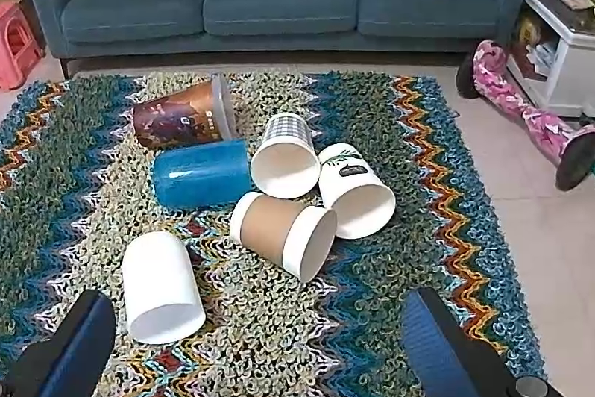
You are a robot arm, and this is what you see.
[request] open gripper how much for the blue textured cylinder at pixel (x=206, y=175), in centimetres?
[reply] ~6.4 centimetres
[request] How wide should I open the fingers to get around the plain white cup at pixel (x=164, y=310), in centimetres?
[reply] ~6.1 centimetres
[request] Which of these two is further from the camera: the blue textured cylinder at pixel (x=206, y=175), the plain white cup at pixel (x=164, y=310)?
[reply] The blue textured cylinder
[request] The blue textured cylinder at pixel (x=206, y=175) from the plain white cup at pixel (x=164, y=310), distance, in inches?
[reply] ~6.2 inches
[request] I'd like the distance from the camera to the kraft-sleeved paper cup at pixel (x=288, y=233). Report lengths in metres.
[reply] ~0.391 metres
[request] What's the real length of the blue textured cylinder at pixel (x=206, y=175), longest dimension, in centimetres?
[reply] ~10.0 centimetres
